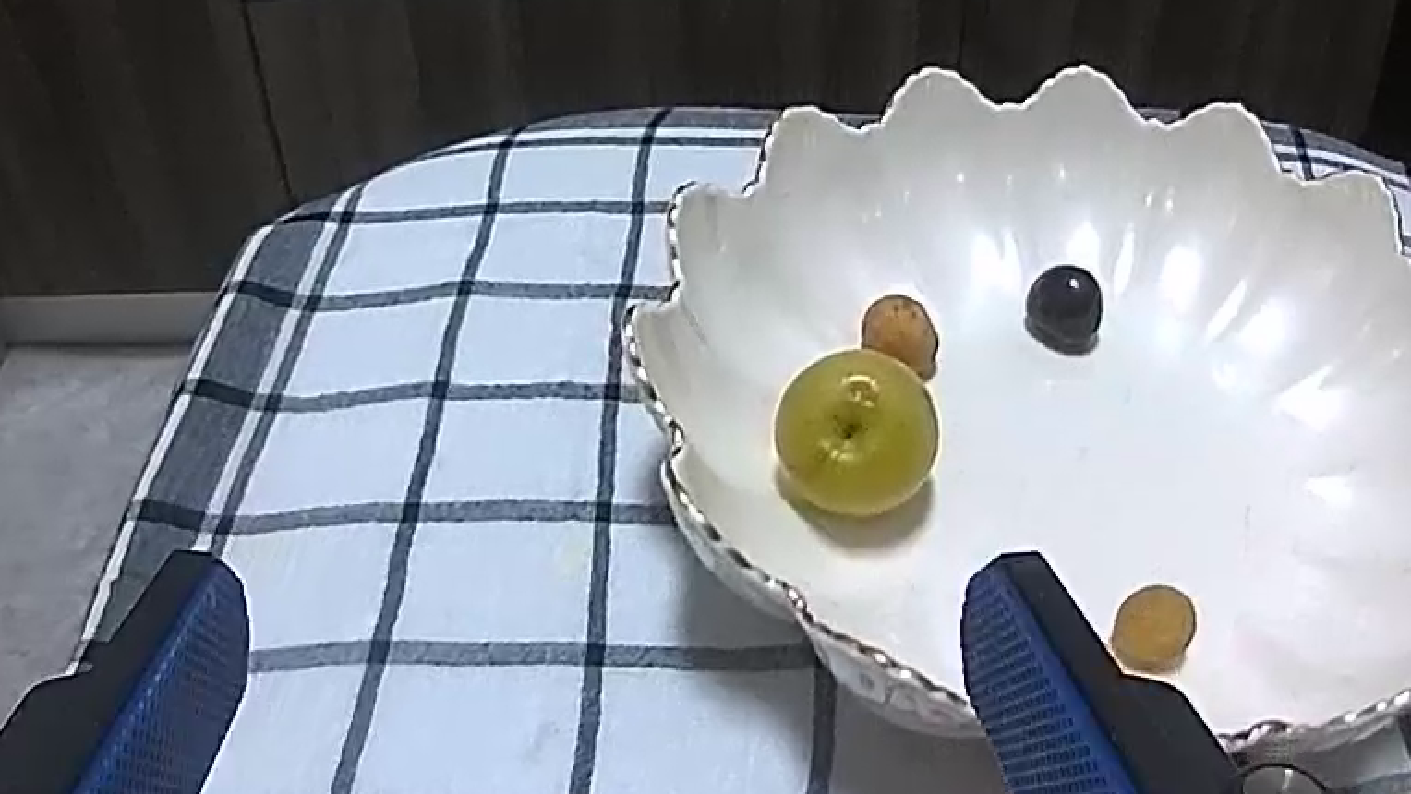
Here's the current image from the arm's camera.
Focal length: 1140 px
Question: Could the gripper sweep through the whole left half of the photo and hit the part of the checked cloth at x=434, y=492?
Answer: Yes.

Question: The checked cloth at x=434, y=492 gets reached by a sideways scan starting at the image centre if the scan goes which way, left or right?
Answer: Left.

